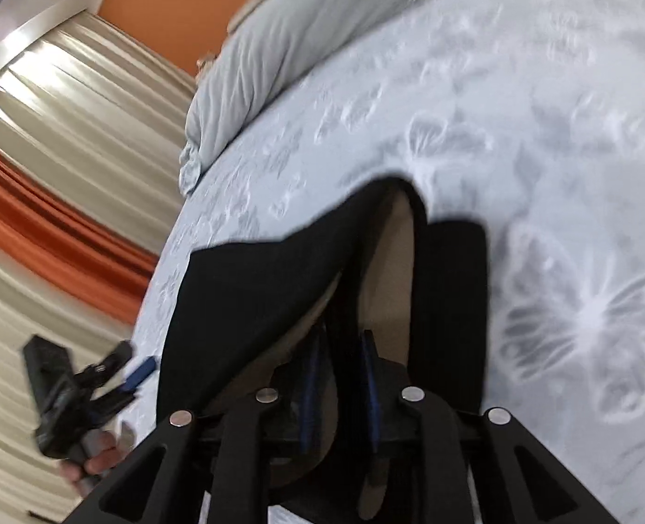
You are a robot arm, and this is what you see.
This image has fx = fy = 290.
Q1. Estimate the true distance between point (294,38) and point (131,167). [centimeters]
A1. Roughly 140.4 cm

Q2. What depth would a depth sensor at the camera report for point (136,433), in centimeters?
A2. Roughly 41.4 cm

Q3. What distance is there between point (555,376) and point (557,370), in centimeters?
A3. Roughly 0.3 cm

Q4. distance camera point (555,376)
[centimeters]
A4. Roughly 8.8 cm

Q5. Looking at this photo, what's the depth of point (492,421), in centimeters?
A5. Roughly 5.8 cm

